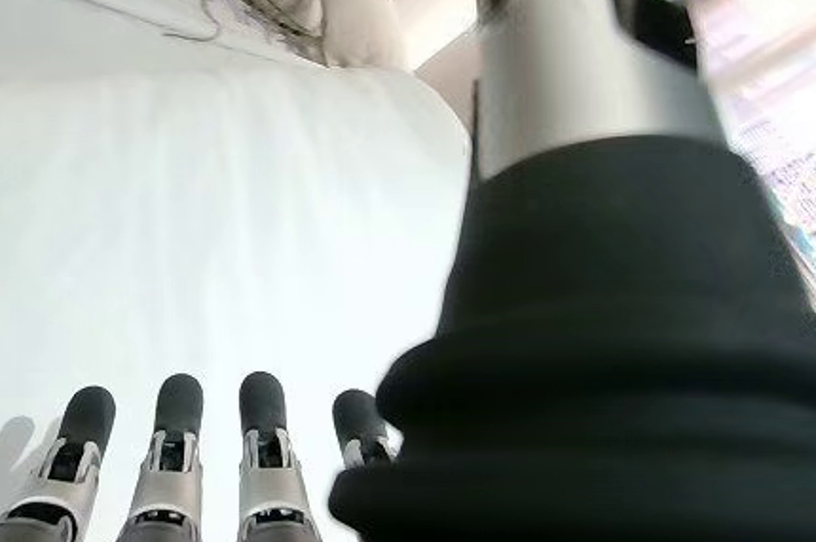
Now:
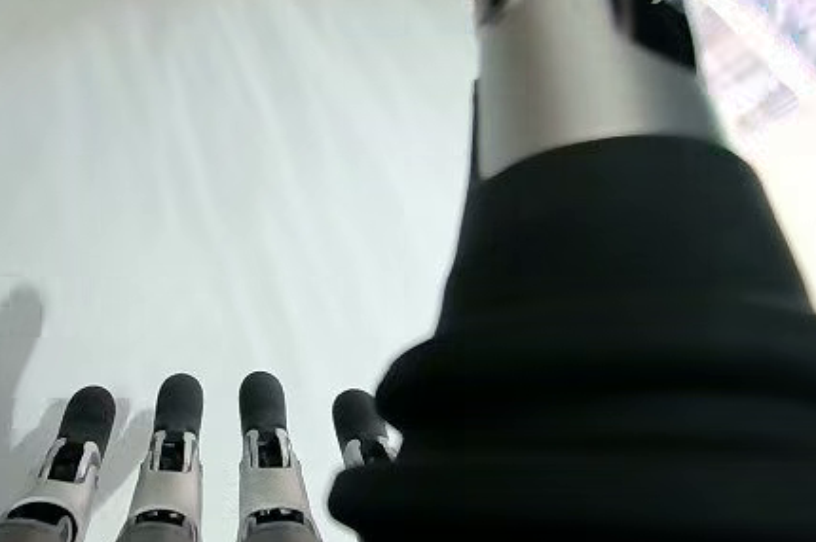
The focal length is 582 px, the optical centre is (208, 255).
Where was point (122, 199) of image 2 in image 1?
[84, 221]
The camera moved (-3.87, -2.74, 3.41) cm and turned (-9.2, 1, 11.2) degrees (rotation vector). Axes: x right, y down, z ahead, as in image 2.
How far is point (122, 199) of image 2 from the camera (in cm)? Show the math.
Same point in image 1: (84, 221)
Lens distortion: small
Corrected for the turn = (84, 221) rotated by (9.2, -1, -11.2) degrees = (57, 152)
Parallax in x = 57 - 122 = -65 px
Pixels from centre = 57 - 208 = -151 px
Depth = (focal length * move right - pixels from centre * move ahead) / parallax = (582 * (-3.87) - (-151) * 3.41) / (-65) = (-2252.34 - (-514.91)) / (-65) = -1737.43 / (-65) = 26.7 cm
